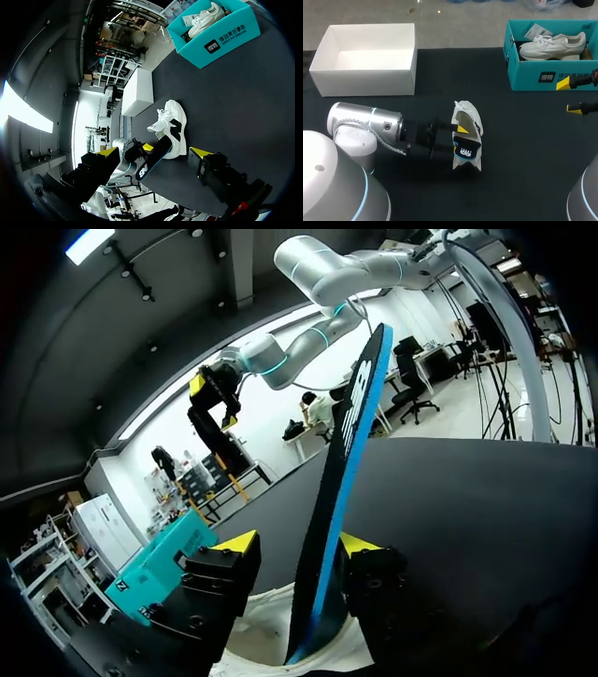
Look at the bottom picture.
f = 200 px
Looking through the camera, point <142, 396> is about 2405 mm away.
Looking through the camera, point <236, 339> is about 2607 mm away.
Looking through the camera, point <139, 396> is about 2388 mm away.
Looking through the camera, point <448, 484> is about 239 mm away.
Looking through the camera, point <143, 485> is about 2844 mm away.
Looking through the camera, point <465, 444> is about 277 mm away.
